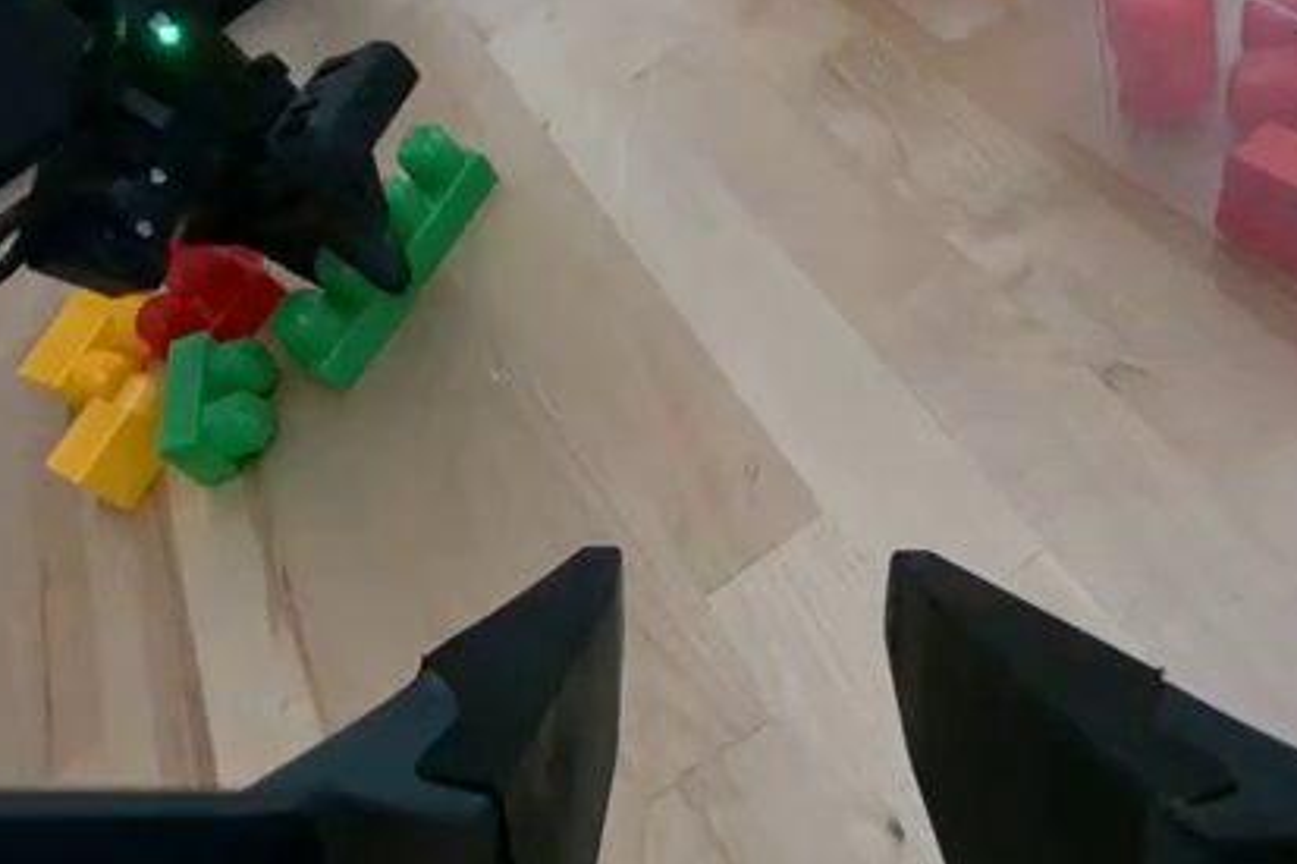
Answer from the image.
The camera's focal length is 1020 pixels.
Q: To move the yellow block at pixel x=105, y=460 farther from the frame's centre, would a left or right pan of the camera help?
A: right
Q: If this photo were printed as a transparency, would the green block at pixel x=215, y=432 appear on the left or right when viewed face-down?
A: right
